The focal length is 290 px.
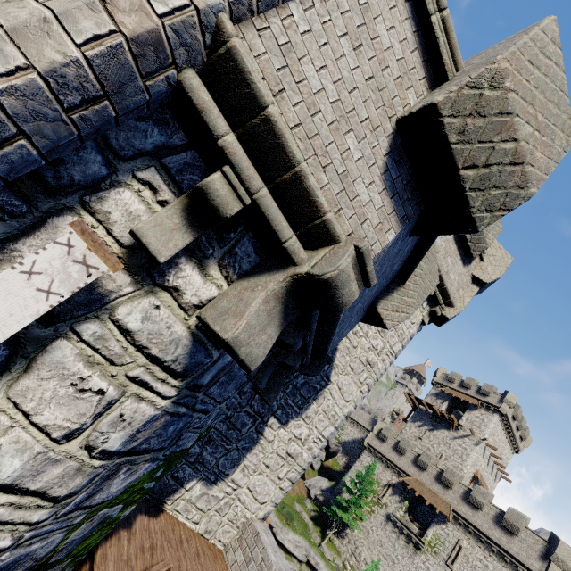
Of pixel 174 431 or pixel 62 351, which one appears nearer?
pixel 62 351

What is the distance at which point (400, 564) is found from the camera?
28.9 m

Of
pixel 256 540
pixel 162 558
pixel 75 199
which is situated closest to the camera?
pixel 75 199

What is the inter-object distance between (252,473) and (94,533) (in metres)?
4.66

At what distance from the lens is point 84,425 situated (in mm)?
2189

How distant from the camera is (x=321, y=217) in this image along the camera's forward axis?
2398mm

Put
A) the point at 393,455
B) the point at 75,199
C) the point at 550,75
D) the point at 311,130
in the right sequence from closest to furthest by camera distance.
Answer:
the point at 75,199 → the point at 311,130 → the point at 550,75 → the point at 393,455

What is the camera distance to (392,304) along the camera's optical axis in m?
5.59

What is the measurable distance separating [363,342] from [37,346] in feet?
27.3

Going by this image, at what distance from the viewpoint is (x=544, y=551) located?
24359 mm

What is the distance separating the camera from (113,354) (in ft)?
7.25

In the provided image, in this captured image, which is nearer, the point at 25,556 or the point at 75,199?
the point at 75,199

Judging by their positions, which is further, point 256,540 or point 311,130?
point 256,540

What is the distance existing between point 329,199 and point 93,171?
1.83 meters

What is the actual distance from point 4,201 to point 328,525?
43.7 m

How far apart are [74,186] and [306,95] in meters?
1.86

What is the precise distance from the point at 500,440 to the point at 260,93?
54706 mm

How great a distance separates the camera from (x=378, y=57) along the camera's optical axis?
2.61m

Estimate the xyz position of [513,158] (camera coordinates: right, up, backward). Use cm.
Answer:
(219, 122, -274)

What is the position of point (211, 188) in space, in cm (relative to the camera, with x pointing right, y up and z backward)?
(-54, 71, -209)

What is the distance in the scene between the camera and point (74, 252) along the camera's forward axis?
1.81m

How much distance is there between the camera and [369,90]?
260 cm

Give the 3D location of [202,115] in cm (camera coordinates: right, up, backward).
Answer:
(-57, 118, -198)
